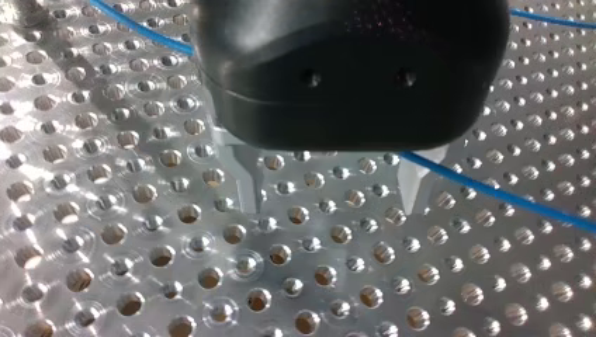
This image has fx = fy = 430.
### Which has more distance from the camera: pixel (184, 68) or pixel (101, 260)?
pixel (184, 68)

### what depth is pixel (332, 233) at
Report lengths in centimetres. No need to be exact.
18

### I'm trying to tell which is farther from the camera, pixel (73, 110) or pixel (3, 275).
pixel (73, 110)

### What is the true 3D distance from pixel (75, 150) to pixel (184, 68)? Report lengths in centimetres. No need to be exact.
7

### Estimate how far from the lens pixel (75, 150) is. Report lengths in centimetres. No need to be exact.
18

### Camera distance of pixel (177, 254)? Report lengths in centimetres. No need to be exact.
16

